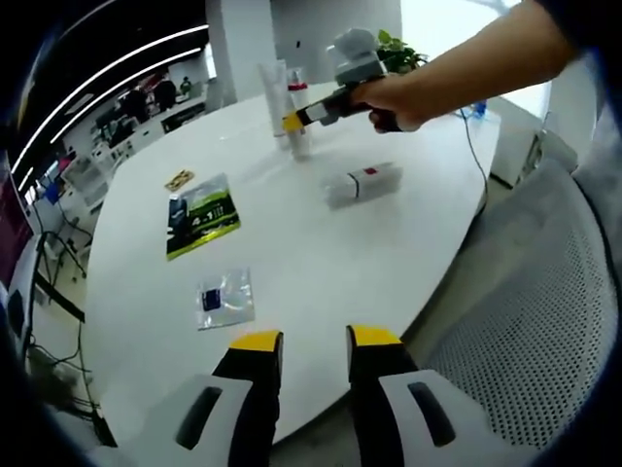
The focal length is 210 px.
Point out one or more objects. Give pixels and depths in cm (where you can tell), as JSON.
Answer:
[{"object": "small bottle", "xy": [300, 142], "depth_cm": 34.9}, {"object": "white table", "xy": [311, 253], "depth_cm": 21.8}, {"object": "green sachet", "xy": [201, 214], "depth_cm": 27.2}, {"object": "potted plant", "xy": [398, 53]}, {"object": "grey mesh chair", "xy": [544, 321]}, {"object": "tube", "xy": [273, 89], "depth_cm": 29.5}]

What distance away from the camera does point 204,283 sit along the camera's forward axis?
0.654ft

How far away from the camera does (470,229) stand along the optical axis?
232 mm

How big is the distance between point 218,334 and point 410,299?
0.185m

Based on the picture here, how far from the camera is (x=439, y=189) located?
28.1cm

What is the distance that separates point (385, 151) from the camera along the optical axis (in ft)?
1.201

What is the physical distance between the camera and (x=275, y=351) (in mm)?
81

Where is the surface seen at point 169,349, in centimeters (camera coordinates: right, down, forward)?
(-14.8, 11.8, 14.7)

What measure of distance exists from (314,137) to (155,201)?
1.202 feet

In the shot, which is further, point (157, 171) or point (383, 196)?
point (157, 171)

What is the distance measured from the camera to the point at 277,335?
95 mm

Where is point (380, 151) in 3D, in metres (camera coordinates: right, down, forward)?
(0.128, -0.160, 0.365)

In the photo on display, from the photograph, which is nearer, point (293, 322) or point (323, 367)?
point (323, 367)

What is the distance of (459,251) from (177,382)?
13.55 inches

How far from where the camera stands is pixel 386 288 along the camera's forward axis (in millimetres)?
184

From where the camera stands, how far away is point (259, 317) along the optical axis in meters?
0.174

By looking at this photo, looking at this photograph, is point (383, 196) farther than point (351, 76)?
Yes

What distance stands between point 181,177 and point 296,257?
344mm
